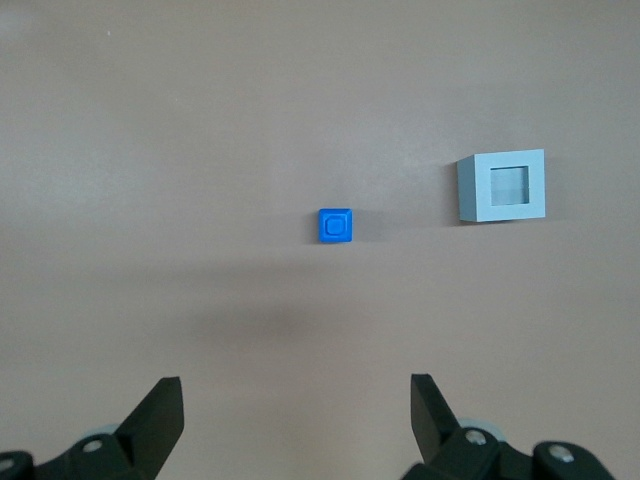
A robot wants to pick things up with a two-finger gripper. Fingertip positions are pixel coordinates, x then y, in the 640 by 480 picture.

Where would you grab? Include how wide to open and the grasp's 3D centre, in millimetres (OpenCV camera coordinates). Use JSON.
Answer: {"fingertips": [[313, 224], [359, 224]], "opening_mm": 65, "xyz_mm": [17, -23, 556]}

